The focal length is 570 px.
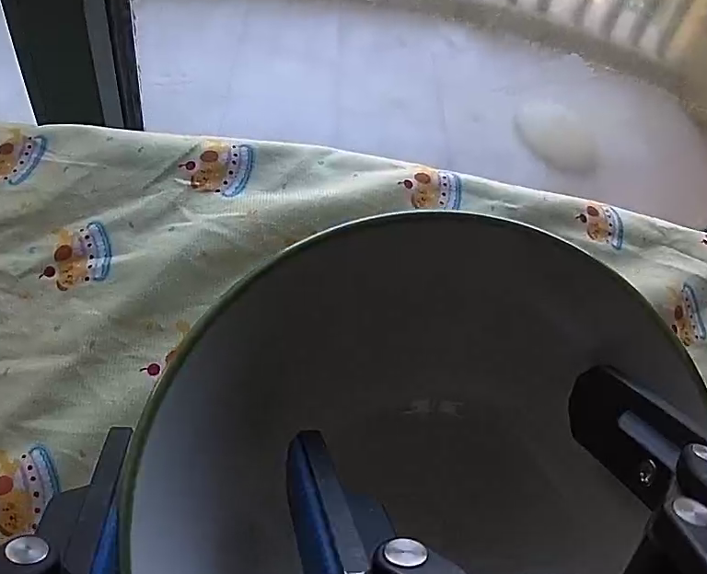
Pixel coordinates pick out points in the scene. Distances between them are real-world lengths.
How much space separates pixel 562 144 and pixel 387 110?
497 mm

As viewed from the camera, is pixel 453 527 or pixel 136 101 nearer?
pixel 453 527

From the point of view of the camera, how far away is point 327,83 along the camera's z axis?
1.407m

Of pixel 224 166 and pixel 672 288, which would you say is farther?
pixel 672 288

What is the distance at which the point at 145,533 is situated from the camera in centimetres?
8.6

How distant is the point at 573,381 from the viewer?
0.131 metres

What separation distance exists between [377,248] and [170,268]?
0.500 feet

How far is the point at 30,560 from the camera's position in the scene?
64 mm

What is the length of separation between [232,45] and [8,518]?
4.793ft

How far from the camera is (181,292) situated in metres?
0.242

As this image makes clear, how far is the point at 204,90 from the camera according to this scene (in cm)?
131.3

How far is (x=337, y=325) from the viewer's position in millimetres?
124

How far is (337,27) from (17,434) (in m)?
1.588

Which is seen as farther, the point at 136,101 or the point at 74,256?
the point at 136,101

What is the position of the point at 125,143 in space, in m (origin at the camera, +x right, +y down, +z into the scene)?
(-0.118, -0.078, 0.277)

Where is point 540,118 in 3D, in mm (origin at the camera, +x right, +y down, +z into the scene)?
(548, -464, 1497)

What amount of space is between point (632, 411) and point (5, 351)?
9.18 inches

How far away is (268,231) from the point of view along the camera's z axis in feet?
0.870

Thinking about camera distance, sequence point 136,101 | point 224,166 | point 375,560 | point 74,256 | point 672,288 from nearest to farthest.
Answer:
point 375,560
point 74,256
point 224,166
point 672,288
point 136,101

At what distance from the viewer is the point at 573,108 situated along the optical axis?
5.103 feet

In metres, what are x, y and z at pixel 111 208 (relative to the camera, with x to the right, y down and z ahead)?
(-0.117, -0.039, 0.258)

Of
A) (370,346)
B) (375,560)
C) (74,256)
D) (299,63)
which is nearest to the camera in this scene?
(375,560)

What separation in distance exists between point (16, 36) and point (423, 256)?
0.393 metres
